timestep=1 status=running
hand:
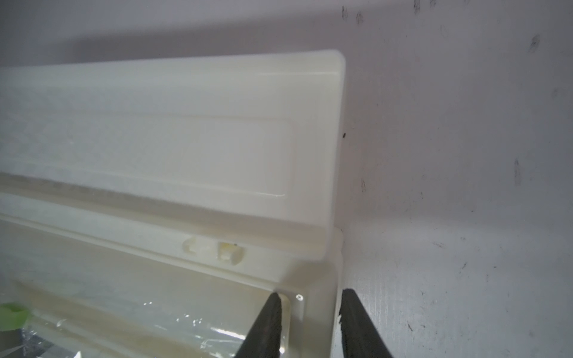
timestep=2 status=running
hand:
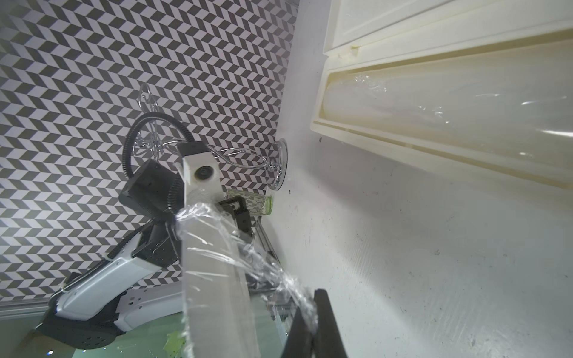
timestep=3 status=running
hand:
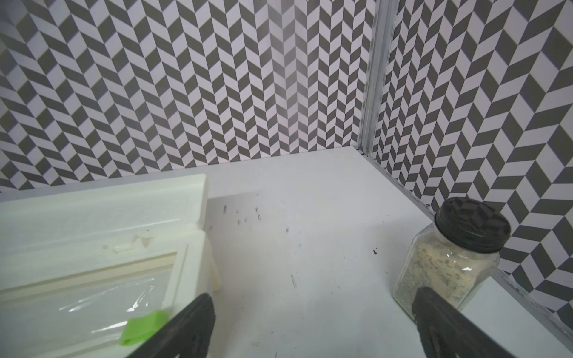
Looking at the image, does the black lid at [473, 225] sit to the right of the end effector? Yes
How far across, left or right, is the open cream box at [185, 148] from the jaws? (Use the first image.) Left 2.7 inches
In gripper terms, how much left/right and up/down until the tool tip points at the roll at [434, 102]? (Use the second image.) Right 4.1 inches / up 2.8 inches
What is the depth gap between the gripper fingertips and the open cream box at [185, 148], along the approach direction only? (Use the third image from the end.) 2.1 inches
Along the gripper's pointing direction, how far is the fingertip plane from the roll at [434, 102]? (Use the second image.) 4.0 inches
